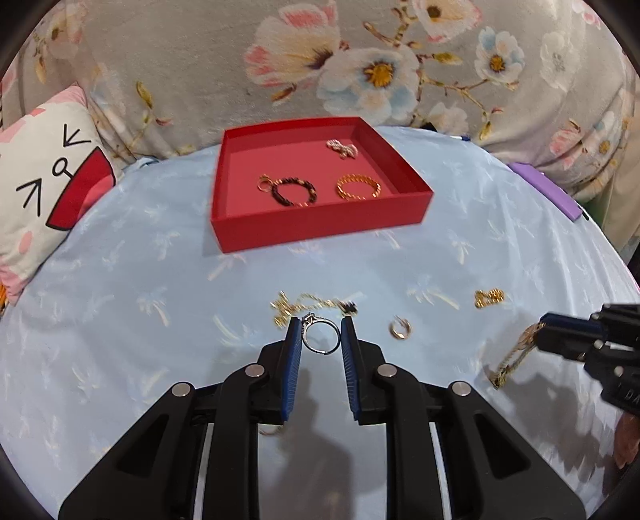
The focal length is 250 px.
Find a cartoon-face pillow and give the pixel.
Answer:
(47, 176)

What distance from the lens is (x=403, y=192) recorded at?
0.317 m

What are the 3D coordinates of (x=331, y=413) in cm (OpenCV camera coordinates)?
(0.8, 10.4, 14.2)

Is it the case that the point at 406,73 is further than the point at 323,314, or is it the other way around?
the point at 406,73

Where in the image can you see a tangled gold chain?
[296,306]

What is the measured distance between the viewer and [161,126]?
38.5 centimetres

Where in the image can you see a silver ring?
(320, 336)

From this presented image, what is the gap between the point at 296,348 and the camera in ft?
0.319

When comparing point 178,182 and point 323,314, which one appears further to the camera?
point 178,182

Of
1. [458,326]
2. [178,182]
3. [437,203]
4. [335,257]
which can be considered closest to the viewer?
[458,326]

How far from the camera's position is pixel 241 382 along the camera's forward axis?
2.83 inches

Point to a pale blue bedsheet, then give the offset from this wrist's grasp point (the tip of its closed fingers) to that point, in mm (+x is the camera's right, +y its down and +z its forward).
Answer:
(119, 305), offset (-210, 13, 61)

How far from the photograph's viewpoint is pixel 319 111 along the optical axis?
0.456 meters

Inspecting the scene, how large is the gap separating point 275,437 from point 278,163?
1.179 feet

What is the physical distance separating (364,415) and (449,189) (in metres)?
0.377

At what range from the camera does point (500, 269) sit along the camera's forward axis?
9.33 inches

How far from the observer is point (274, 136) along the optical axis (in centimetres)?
38.7

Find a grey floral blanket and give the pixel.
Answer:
(199, 60)

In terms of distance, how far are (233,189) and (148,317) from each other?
0.208 metres

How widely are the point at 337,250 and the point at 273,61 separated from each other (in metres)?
0.384

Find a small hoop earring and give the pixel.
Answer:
[399, 328]

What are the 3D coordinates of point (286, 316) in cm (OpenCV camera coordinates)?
(-2.8, 4.7, 19.7)

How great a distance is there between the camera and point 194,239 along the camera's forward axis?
0.264 metres
